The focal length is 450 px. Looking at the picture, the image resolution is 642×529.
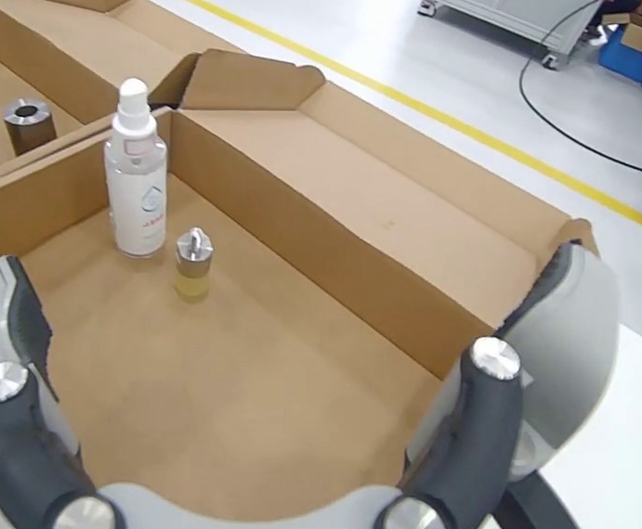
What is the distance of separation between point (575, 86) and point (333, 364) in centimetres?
269.0

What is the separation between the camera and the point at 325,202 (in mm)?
336

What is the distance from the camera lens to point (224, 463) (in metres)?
0.268

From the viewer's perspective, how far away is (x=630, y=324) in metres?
1.307

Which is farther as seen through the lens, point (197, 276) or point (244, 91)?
point (244, 91)

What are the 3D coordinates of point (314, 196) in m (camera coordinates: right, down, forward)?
(-0.006, -0.052, 0.338)

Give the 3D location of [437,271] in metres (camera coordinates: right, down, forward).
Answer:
(0.081, 0.005, 0.324)

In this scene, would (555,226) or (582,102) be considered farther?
(582,102)

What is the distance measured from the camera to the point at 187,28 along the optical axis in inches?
23.25

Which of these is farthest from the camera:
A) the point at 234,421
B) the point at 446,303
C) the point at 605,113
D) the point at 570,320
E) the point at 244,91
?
the point at 605,113

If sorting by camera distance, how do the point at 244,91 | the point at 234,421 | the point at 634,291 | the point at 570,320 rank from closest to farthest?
the point at 570,320, the point at 234,421, the point at 244,91, the point at 634,291

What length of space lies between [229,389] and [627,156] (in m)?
2.286

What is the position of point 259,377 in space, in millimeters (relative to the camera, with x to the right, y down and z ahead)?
(-43, 77, 307)

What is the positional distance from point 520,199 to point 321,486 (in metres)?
0.362

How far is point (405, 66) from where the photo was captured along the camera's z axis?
2125 millimetres

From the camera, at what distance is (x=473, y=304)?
0.308 meters

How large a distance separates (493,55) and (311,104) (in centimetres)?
238.2

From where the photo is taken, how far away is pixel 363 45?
2165 millimetres

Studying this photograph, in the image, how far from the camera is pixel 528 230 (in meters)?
0.477

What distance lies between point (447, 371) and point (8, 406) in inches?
11.96

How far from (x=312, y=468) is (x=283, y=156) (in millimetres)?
240

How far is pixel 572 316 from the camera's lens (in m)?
0.090

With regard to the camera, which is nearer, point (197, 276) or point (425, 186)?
point (197, 276)
